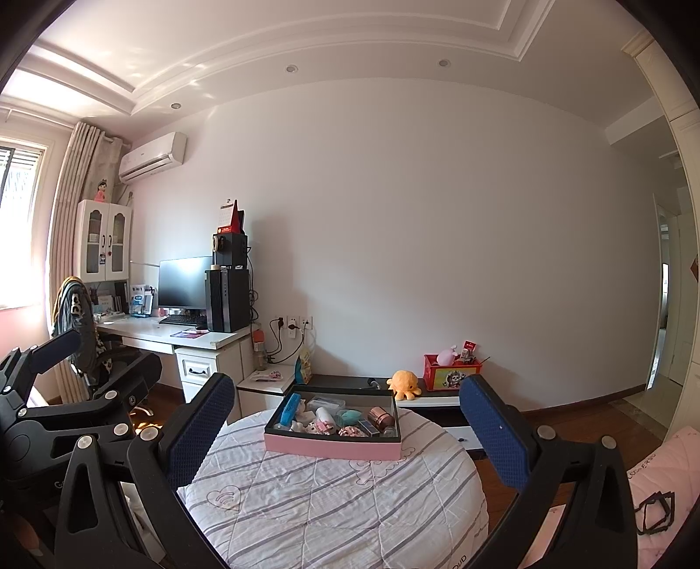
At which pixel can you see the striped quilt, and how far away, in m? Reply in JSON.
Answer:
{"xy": [333, 504], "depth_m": 0.352}

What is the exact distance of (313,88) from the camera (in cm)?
161.0

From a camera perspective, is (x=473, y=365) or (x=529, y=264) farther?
(x=529, y=264)

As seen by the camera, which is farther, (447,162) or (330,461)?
(447,162)

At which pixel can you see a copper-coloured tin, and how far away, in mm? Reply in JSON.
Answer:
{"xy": [382, 418], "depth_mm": 574}

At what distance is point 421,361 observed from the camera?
1.666 m

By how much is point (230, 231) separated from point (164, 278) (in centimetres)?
74.7

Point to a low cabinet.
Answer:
(346, 381)

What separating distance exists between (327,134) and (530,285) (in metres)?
1.759

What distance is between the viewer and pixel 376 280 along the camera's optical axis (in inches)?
65.68

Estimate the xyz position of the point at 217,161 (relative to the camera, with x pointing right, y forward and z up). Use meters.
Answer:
(-1.001, 1.748, 1.088)

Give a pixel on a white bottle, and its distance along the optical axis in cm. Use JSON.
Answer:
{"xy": [324, 415], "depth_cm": 57.0}

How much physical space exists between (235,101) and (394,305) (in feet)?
6.937

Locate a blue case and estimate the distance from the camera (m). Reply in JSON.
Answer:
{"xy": [290, 409], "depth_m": 0.561}

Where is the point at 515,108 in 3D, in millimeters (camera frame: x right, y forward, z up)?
(1365, 1416, 1532)

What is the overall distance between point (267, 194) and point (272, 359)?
113.2 cm

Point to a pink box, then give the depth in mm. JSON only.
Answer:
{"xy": [333, 449], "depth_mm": 481}

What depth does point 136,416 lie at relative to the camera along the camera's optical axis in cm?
149.9

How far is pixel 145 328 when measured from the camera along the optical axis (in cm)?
147.2

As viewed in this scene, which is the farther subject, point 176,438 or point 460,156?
point 460,156

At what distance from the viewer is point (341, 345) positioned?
5.656 ft

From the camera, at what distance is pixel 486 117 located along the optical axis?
147.0 centimetres

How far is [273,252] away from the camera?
173.6 centimetres
